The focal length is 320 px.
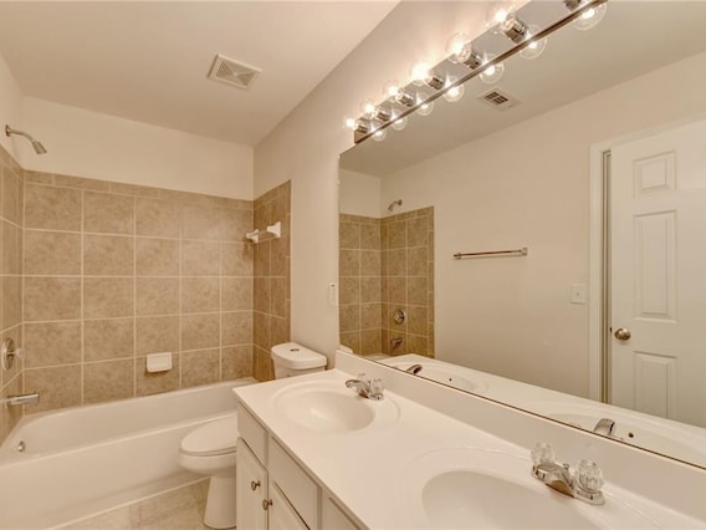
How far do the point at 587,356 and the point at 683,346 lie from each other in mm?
182

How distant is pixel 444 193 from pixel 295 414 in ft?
3.41

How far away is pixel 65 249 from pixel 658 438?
2951 mm

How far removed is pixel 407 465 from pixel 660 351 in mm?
627

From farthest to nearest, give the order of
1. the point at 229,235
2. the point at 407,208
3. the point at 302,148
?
the point at 229,235, the point at 302,148, the point at 407,208

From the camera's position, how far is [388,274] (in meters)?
1.46

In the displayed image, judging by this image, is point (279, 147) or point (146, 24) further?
point (279, 147)

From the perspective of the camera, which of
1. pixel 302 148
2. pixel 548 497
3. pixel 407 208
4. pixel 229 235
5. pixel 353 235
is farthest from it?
pixel 229 235

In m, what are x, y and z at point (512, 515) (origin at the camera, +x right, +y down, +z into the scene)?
(0.36, 0.57, 0.73)

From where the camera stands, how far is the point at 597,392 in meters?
0.81

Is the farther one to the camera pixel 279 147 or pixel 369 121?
pixel 279 147

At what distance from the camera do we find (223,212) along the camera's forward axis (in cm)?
265

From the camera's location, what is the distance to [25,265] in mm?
1942

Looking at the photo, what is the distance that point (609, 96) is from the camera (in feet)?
2.53

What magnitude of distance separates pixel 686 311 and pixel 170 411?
2.78m

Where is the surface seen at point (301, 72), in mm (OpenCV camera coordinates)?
(-296, -1092, 1796)

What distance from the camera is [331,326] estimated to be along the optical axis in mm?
1728

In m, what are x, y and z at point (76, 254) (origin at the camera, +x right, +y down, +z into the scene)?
(-1.88, -0.07, 2.09)

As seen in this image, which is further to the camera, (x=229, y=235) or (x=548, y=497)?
(x=229, y=235)

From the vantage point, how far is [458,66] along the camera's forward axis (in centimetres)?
111

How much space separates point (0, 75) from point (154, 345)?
178 centimetres

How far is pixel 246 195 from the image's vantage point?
2.77 m

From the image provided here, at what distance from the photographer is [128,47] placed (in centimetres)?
157
